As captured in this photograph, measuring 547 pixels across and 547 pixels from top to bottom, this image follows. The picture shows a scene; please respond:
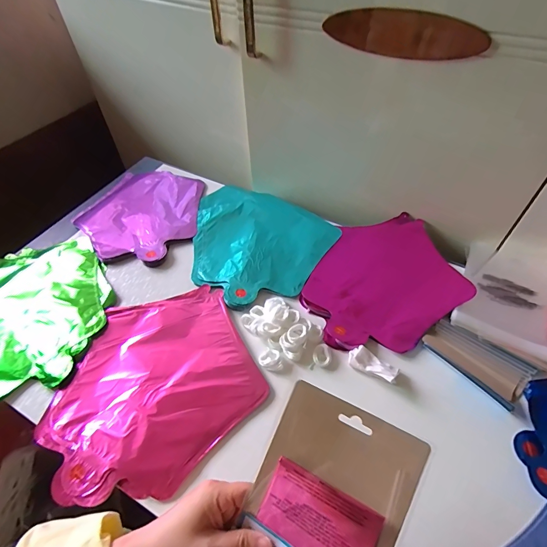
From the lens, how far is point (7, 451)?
825 millimetres

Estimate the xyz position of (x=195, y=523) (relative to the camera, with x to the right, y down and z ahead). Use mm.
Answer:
(-62, 200, 279)

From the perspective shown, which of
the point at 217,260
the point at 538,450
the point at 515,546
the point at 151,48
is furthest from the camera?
the point at 151,48

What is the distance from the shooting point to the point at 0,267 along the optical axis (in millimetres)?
571

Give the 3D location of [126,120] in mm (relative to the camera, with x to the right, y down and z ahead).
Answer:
(-447, -465, 1060)

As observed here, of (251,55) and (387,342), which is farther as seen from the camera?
(251,55)

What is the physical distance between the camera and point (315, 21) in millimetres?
510

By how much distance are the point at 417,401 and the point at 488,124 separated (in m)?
0.505

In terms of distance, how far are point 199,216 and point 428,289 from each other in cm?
40.1

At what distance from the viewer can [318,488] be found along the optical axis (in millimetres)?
276

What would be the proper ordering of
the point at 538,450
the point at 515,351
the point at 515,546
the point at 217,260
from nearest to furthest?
the point at 515,546 → the point at 538,450 → the point at 515,351 → the point at 217,260

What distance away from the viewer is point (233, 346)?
46.1 cm

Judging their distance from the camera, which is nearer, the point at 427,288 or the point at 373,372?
the point at 373,372

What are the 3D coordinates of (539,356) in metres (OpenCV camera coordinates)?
(0.332, 0.104, 0.434)

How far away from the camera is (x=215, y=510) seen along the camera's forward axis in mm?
286

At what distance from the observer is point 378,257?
1.768ft

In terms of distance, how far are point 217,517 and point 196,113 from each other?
124.6cm

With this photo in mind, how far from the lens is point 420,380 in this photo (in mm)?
435

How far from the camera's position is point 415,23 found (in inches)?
15.88

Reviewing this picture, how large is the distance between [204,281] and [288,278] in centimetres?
13.0

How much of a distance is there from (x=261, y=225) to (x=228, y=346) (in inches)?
9.64

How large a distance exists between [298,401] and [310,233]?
0.349 meters
